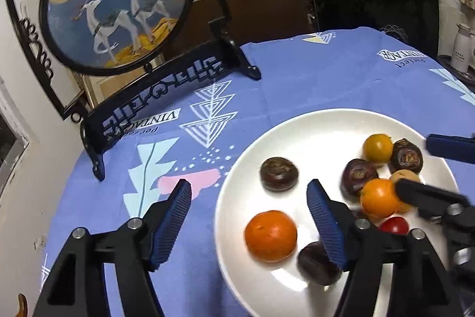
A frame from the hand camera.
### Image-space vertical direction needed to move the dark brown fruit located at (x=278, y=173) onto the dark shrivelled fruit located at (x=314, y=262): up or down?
down

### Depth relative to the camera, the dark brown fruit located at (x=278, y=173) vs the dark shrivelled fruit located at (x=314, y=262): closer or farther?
farther

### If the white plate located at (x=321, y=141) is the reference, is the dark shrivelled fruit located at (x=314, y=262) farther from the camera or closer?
closer

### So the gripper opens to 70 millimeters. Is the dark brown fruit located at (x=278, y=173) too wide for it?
nope

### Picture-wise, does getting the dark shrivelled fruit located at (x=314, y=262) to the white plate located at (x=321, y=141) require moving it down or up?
up

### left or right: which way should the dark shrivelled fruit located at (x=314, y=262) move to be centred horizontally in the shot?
left

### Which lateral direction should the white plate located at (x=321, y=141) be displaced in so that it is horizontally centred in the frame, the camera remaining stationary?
left

